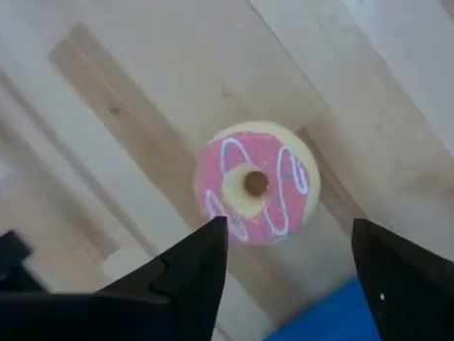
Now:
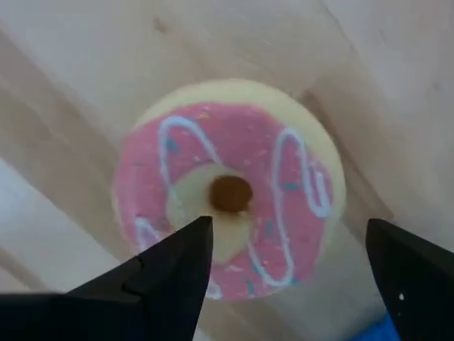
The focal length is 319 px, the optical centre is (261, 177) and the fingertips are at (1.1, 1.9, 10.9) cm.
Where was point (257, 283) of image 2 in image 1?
[268, 231]
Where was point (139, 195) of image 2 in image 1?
[209, 176]
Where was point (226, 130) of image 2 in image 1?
[254, 145]
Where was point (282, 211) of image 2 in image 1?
[282, 190]
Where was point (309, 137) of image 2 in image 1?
[296, 150]
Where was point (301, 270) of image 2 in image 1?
[293, 225]
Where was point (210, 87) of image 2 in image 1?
[249, 124]
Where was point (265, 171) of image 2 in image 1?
[273, 167]
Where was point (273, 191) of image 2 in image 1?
[277, 178]
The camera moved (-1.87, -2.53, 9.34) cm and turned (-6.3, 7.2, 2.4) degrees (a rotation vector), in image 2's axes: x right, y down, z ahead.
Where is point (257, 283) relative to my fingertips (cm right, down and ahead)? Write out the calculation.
In image 1: (268, 231)
Lens distortion: small
With the camera's turn undone = (268, 231) rotated by (6.3, -7.2, -2.4) degrees = (229, 196)
Shift in y = 196 - 283 = -87 px
Pixels from centre = 196 - 177 = 19 px
Depth = (focal length · move down - pixels from centre · move ahead) / shift = (319 · (-2.53) - 19 · 9.34) / (-87) = (-807.07 - 177.46) / (-87) = -984.53 / (-87) = 11.3 cm
Right of the camera = (x - centre x) · depth / focal length = (257 - 261) · 11.3 / 319 = -0.1 cm
Down from the camera = (y - centre y) · depth / focal length = (283 - 177) · 11.3 / 319 = 3.8 cm
From the fingertips = (right, down, depth) - fingertips = (-0.1, 3.8, 11.3) - (1.1, 1.9, 10.9) = (-1.2, 1.9, 0.4) cm
Is that point where the fingertips would close? no
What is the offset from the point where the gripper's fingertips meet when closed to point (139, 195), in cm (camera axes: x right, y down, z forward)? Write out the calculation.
In image 1: (209, 176)
Lens distortion: small
With the camera's turn undone = (209, 176) rotated by (6.3, -7.2, -2.4) degrees = (166, 143)
Shift in y = 143 - 195 = -52 px
Pixels from centre = 143 - 177 = -34 px
Depth = (focal length · move down - pixels from centre · move ahead) / shift = (319 · (-2.53) - (-34) · 9.34) / (-52) = (-807.07 - (-317.56)) / (-52) = -489.51 / (-52) = 9.4 cm
Right of the camera = (x - centre x) · depth / focal length = (139 - 261) · 9.4 / 319 = -3.6 cm
Down from the camera = (y - centre y) · depth / focal length = (195 - 177) · 9.4 / 319 = 0.5 cm
From the fingertips = (right, down, depth) - fingertips = (-3.6, 0.5, 9.4) - (1.1, 1.9, 10.9) = (-4.7, -1.4, -1.5) cm
Is that point where the fingertips would close? maybe
